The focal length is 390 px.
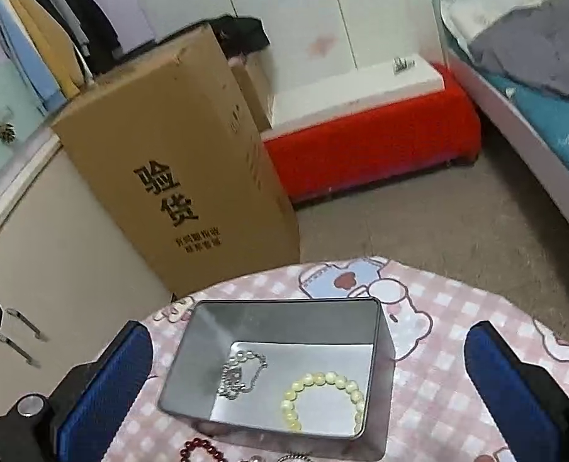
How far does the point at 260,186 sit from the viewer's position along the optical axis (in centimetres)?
112.8

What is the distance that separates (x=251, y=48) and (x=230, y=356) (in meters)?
1.200

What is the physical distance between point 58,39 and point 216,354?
1.173 m

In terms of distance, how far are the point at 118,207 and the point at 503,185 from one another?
132.6 centimetres

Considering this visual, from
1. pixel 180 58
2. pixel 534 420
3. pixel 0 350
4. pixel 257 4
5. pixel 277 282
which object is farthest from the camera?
pixel 257 4

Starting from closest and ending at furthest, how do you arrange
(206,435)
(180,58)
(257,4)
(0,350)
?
1. (206,435)
2. (0,350)
3. (180,58)
4. (257,4)

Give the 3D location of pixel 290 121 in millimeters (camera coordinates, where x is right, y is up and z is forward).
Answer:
(19, 388, 1342)

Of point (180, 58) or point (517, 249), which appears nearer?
point (180, 58)

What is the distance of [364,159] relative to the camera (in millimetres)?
1379

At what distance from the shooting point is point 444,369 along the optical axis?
25.3 cm

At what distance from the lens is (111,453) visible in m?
0.293

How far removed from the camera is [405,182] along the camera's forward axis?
1485mm

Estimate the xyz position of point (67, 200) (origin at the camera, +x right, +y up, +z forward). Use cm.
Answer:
(-60.3, 7.9, 95.5)

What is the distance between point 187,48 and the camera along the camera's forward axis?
834 millimetres

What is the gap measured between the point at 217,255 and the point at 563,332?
1.050 meters

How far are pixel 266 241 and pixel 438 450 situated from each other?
99.1 cm

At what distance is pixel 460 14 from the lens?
1188 mm

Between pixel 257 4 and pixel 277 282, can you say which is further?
pixel 257 4

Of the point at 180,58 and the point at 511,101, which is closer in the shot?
the point at 180,58

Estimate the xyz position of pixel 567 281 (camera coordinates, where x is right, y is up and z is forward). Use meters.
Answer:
(0.825, -0.157, 0.916)

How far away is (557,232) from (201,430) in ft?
4.055

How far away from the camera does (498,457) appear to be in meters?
0.193

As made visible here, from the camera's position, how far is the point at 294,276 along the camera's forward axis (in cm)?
37.3
